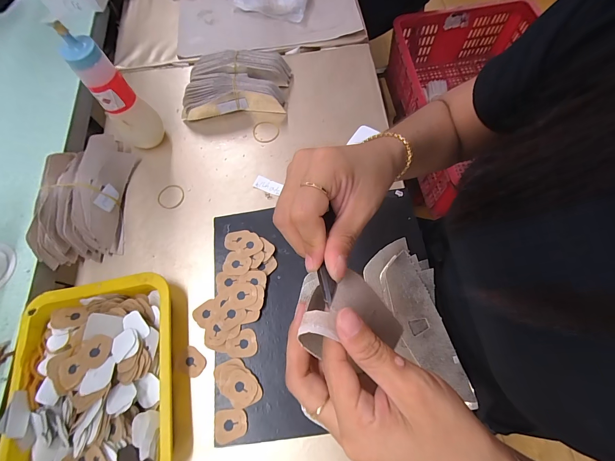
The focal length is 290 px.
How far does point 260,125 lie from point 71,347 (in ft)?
1.448

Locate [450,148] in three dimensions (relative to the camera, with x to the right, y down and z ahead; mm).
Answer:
(161, -93, 330)

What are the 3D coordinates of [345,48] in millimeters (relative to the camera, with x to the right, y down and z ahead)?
(77, -374, 603)

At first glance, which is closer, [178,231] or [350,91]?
[178,231]

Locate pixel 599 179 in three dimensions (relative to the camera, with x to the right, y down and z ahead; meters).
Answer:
(0.169, -0.029, 0.170)

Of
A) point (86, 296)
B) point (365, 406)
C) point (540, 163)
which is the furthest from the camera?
point (86, 296)

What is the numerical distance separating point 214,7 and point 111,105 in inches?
15.24

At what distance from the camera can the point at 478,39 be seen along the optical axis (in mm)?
964

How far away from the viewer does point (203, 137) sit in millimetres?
537

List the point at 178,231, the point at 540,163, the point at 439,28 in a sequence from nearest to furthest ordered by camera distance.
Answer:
the point at 540,163 → the point at 178,231 → the point at 439,28

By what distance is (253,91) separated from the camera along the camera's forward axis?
50.9cm

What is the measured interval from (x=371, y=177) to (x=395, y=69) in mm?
883

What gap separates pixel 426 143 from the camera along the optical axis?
0.297 m

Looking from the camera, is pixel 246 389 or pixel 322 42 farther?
pixel 322 42

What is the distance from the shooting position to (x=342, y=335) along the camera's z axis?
0.168 meters

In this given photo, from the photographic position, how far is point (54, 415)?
359mm

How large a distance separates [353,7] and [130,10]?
18.90 inches

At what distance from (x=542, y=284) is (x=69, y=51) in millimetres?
559

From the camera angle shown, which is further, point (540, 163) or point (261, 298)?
point (261, 298)

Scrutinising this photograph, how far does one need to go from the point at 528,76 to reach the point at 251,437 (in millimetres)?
454

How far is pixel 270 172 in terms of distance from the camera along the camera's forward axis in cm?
50.4

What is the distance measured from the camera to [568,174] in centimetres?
18.3

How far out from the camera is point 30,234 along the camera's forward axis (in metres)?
0.420
